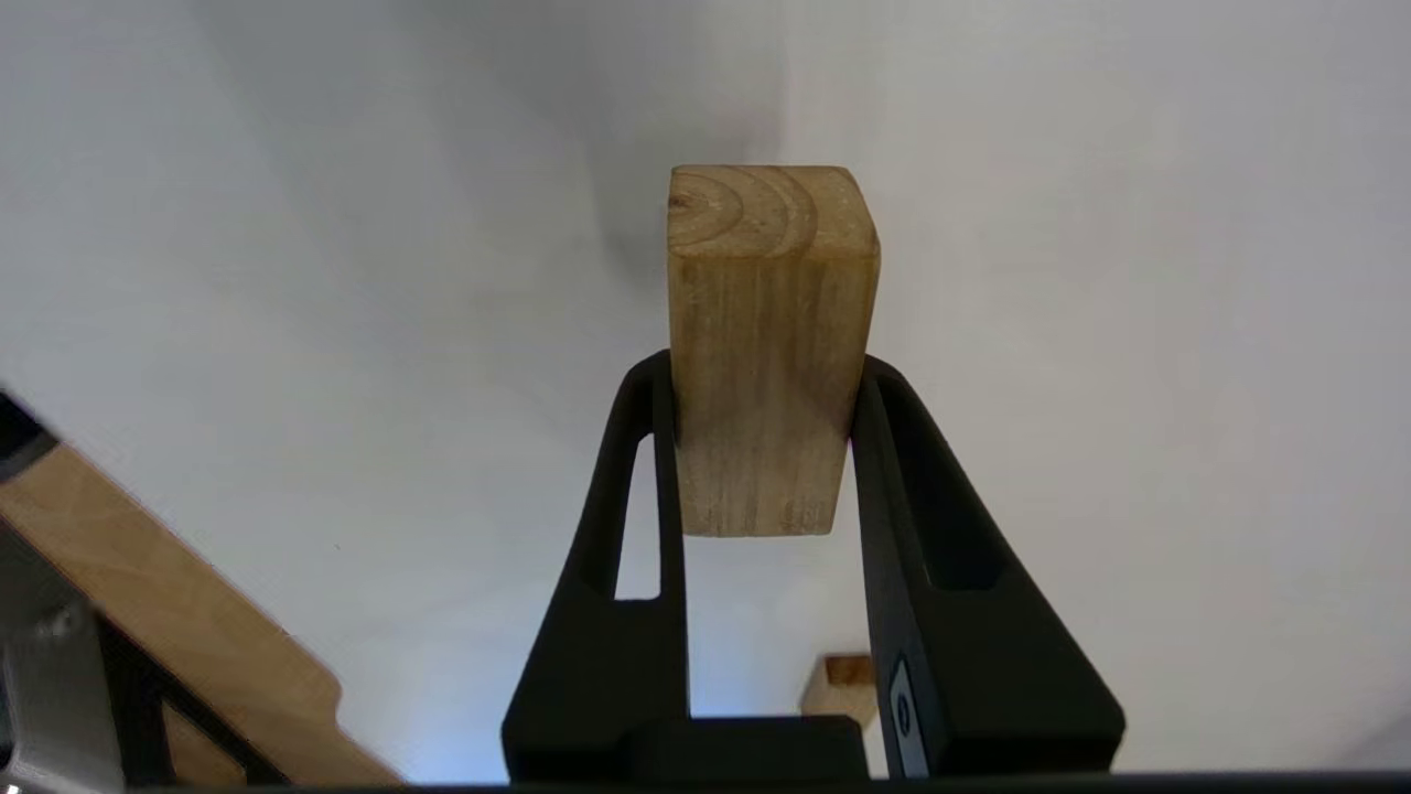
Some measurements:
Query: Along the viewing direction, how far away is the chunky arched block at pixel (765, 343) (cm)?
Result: 10.1
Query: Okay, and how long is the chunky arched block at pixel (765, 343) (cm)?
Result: 6.2
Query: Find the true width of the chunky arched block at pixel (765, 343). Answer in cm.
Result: 2.8
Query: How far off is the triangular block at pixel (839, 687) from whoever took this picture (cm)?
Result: 31.4
